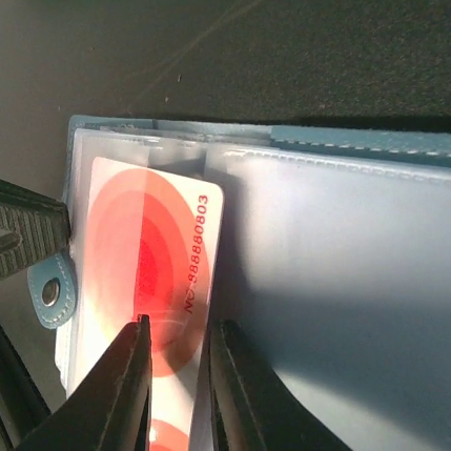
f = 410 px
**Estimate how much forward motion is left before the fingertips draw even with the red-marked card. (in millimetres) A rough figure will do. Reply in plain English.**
That'd be 18 millimetres.

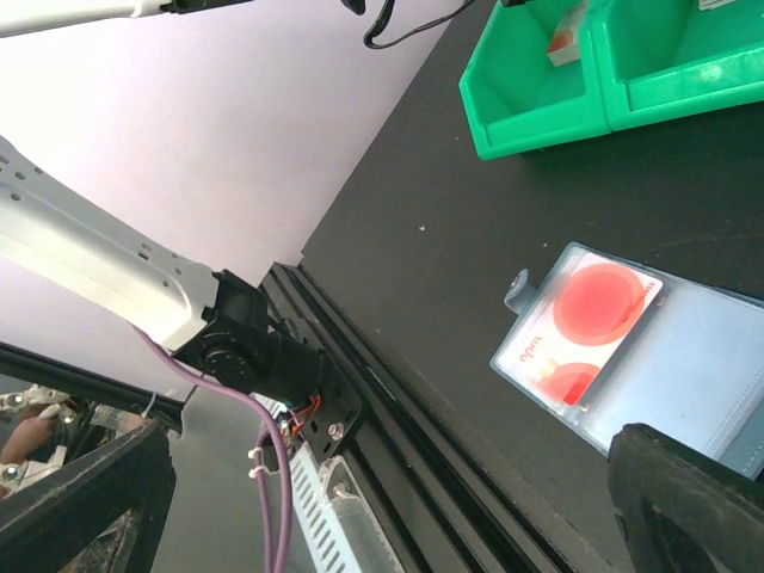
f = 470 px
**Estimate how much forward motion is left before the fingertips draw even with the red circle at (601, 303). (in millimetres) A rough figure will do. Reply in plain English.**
That'd be 173 millimetres.

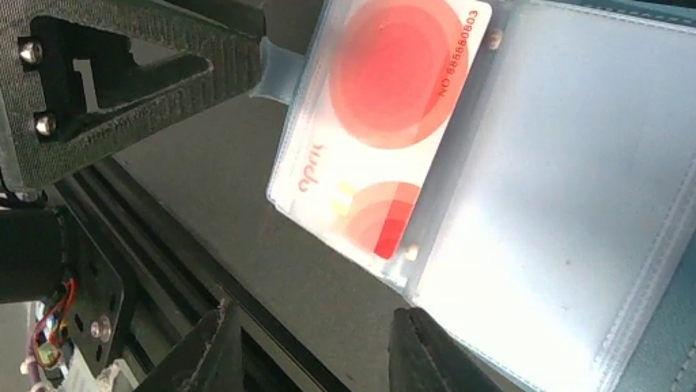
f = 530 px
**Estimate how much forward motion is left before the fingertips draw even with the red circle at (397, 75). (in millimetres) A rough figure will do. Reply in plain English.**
That'd be 97 millimetres.

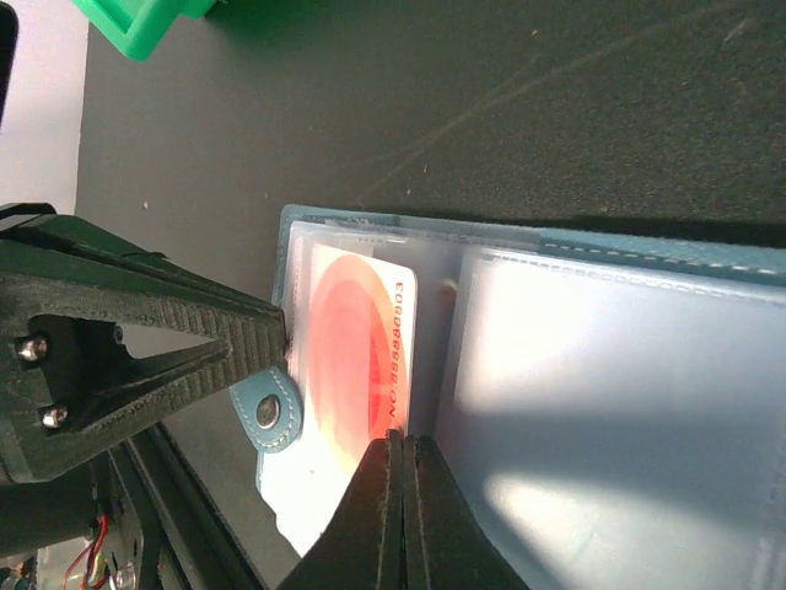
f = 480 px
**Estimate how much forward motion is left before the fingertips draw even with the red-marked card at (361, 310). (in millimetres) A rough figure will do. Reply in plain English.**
That'd be 27 millimetres.

